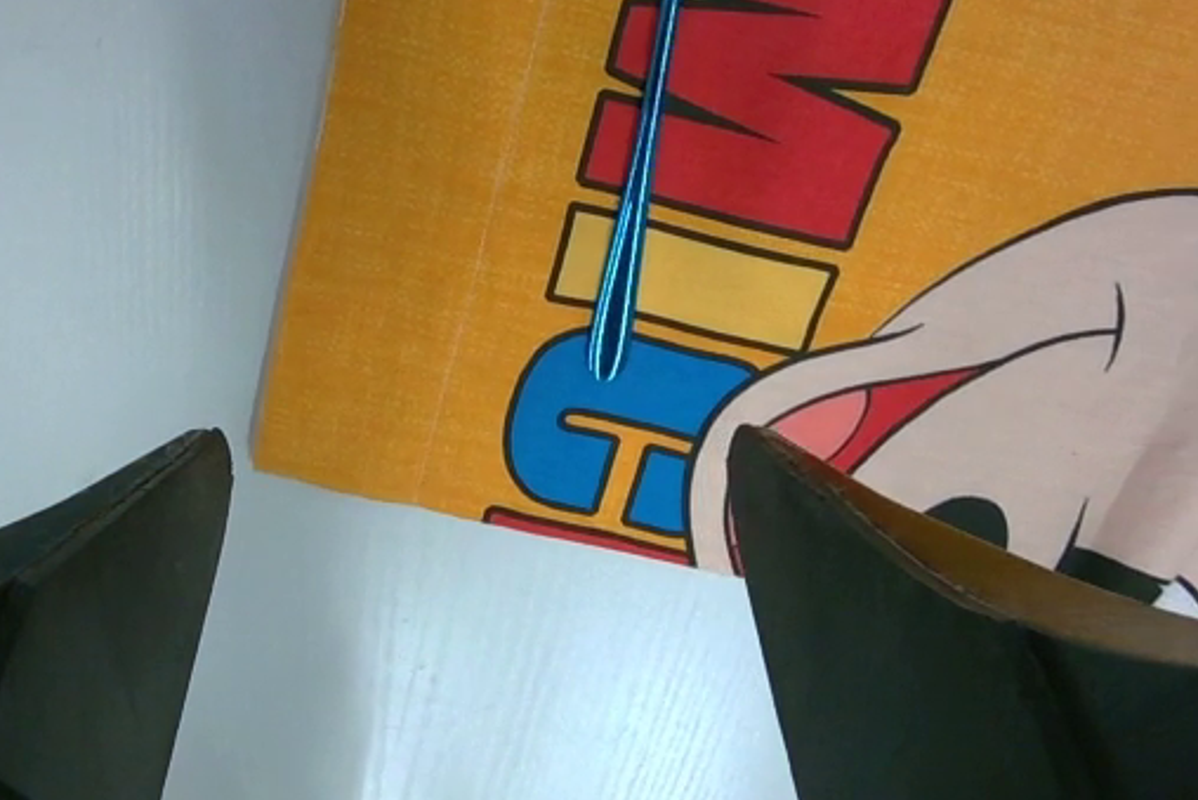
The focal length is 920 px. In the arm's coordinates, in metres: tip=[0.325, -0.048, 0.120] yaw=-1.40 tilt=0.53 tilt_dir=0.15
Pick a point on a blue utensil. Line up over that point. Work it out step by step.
Blue utensil: pixel (649, 166)
Where the gripper would land: (474, 278)
Error right in the picture ≈ 0.045 m
Error up in the picture ≈ 0.030 m
Picture right, in the arm's axes = (cos(yaw), sin(yaw)) = (cos(-1.40), sin(-1.40)) = (0.170, -0.985)
Picture up, in the arm's axes = (-sin(yaw), cos(yaw)) = (0.985, 0.170)
Move = error right × picture right + error up × picture up = 0.045 × (0.170, -0.985) + 0.030 × (0.985, 0.170) = (0.037, -0.039) m
Target = tip + move = (0.325, -0.048) + (0.037, -0.039) = (0.362, -0.087) m
Length of the move = √(0.037² + (-0.039)²) = 0.054 m
Lined up before the move (within 0.02 m)? 0.054 ≥ 0.02, so no
